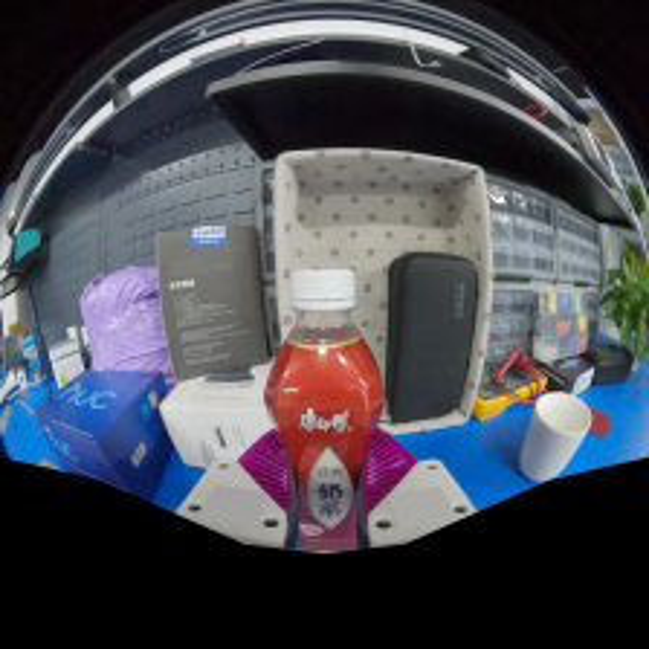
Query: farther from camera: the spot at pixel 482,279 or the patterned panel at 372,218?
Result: patterned panel at 372,218
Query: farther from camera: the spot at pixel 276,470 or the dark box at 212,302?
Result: dark box at 212,302
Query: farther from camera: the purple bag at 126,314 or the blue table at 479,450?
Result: purple bag
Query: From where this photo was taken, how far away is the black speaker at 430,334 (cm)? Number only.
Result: 27.5
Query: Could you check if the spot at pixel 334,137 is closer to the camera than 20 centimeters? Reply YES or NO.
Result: NO.
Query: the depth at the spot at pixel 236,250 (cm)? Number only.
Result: 30.7
